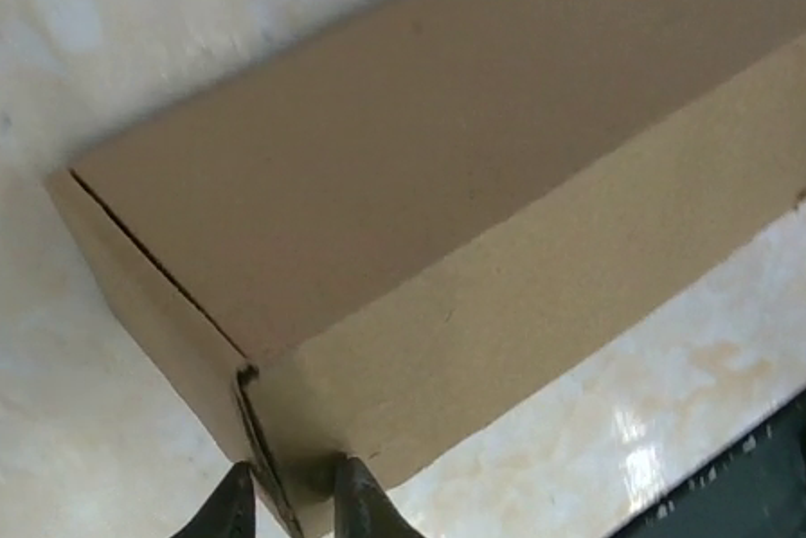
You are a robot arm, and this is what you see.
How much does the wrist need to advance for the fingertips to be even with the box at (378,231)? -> approximately 29 mm
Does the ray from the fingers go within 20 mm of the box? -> no
